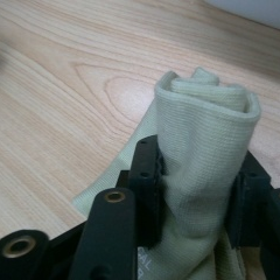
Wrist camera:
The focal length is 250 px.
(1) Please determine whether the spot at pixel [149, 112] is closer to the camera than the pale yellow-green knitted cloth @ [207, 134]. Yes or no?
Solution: no
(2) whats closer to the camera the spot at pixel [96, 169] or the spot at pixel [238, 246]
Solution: spot at pixel [238, 246]
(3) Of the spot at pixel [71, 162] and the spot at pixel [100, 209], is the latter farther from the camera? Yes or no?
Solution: no
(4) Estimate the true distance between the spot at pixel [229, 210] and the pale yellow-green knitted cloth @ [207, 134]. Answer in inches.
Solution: 1.1
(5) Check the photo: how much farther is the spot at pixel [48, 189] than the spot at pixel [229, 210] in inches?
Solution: 2.5
